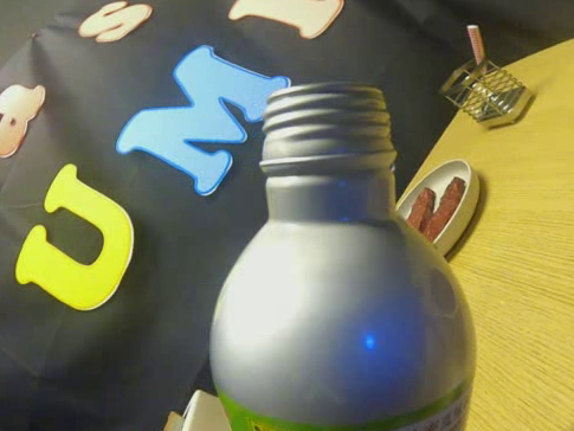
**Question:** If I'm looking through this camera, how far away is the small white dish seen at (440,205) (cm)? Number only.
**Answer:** 49.9

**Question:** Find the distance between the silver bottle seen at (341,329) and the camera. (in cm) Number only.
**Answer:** 6.7

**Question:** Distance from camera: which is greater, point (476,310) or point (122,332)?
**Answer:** point (122,332)

